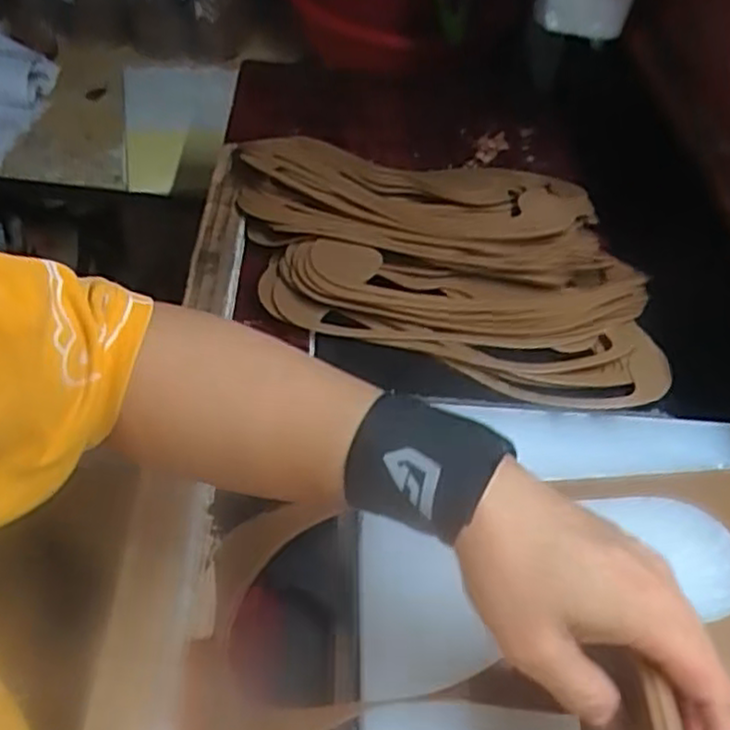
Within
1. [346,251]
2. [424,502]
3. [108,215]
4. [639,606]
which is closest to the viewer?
[639,606]

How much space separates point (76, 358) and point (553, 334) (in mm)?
374

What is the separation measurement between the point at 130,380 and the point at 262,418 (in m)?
0.061

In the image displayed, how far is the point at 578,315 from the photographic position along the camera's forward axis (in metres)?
0.565

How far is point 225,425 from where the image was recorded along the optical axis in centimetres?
31.8

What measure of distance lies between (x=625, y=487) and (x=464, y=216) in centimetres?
28.2

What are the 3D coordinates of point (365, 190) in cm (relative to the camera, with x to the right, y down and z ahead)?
(0.0, -15.2, 64.6)

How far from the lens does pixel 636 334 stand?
0.586 metres

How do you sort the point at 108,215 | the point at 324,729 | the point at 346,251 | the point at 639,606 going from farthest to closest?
the point at 108,215 > the point at 346,251 > the point at 324,729 > the point at 639,606

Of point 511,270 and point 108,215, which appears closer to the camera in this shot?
point 511,270

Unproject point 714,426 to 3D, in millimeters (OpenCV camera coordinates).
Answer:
(235, 41, 496)

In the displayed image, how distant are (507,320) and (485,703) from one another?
30.0 cm

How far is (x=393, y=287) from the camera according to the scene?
1.924ft

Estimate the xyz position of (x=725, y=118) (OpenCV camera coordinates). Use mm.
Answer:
(290, -198, 594)

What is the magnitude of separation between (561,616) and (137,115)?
1121 millimetres

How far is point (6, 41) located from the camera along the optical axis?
117.4 centimetres

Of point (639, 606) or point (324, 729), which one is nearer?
point (639, 606)

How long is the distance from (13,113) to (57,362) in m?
0.976

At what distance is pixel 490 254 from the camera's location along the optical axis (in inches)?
23.99

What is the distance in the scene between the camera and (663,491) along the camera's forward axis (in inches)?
18.02

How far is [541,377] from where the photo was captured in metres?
0.560

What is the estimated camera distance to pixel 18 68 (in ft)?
3.709

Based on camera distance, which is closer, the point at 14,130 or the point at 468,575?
the point at 468,575
